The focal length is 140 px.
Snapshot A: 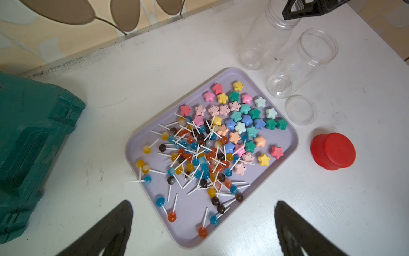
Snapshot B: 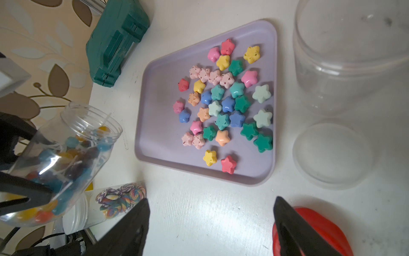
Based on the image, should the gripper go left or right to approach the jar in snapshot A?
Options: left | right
right
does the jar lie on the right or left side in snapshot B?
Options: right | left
left
